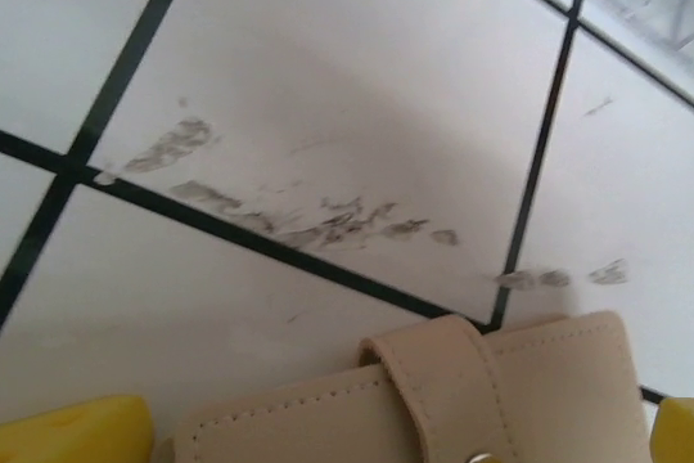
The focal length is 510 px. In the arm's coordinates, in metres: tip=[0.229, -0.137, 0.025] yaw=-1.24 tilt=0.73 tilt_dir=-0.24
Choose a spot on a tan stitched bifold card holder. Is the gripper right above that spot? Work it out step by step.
Tan stitched bifold card holder: at (463, 435)
Spot straight below the gripper: (403, 421)
Error right in the picture ≈ 0.009 m
Error up in the picture ≈ -0.002 m
Picture right, in the arm's axes = (cos(yaw), sin(yaw)) = (cos(-1.24), sin(-1.24)) = (0.325, -0.946)
Picture up, in the arm's axes = (-sin(yaw), cos(yaw)) = (0.946, 0.325)
Move = error right × picture right + error up × picture up = 0.009 × (0.325, -0.946) + (-0.002) × (0.946, 0.325) = (0.001, -0.009) m
New position = tip + move = (0.229, -0.137) + (0.001, -0.009) = (0.230, -0.146) m
Distance to move = √(0.001² + (-0.009)²) = 0.009 m
Lined up (within 0.02 m)? 0.009 < 0.02, so yes
